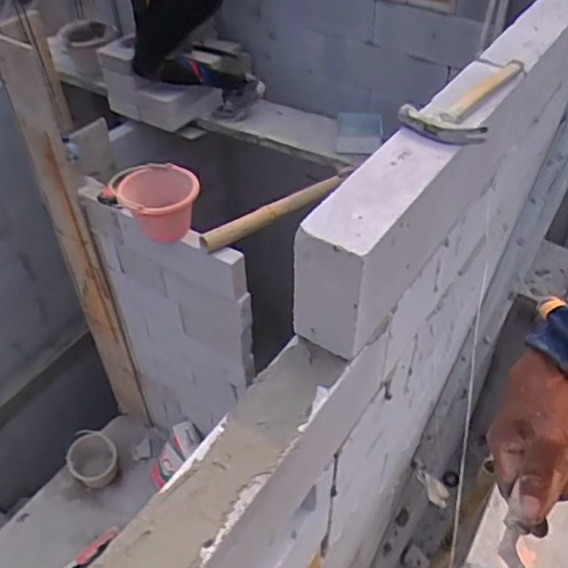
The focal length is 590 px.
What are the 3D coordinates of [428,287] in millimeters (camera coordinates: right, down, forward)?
(270, 6, 1106)

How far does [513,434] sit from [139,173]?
2.216 metres

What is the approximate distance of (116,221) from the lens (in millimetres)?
2859

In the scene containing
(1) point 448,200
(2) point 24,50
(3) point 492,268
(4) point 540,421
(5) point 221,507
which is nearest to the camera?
(4) point 540,421

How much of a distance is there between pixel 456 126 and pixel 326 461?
57.1 centimetres

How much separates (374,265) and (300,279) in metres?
0.101

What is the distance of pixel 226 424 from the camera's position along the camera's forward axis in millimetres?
783

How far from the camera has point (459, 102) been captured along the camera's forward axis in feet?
3.112

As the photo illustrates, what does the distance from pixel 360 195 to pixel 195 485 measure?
1.388 feet

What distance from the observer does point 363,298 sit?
778mm

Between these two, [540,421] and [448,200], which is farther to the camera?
[448,200]

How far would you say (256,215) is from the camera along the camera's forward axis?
99.80 inches

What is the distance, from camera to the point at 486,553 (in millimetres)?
1388

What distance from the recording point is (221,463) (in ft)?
2.447

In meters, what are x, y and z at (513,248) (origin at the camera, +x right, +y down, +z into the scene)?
(0.731, -0.112, 1.872)

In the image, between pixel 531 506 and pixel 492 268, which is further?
pixel 492 268

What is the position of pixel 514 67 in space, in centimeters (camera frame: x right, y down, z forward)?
(40.8, -38.3, 103.3)

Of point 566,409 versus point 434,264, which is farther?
point 434,264

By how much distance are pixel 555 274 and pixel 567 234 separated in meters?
0.626

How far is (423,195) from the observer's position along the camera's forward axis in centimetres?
82.1

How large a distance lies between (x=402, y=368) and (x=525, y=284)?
109.1 cm

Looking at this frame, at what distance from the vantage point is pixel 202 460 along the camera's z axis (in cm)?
75.2

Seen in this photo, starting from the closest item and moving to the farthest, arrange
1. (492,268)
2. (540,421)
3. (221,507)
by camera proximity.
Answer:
(540,421) → (221,507) → (492,268)
